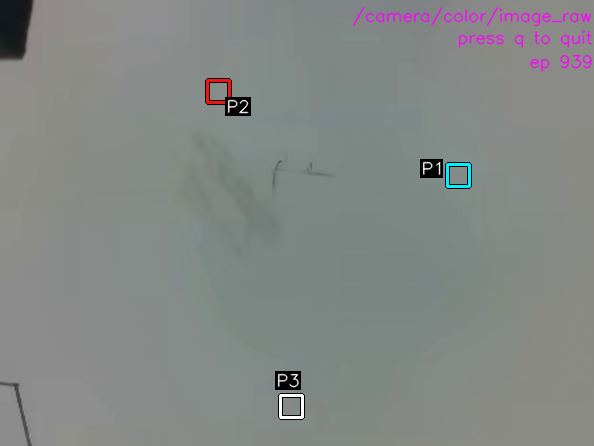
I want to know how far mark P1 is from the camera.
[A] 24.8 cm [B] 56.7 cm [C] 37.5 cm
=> [C]
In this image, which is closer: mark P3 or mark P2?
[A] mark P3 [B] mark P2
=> [B]
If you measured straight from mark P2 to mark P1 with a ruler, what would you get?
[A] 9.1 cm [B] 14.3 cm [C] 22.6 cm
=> [B]
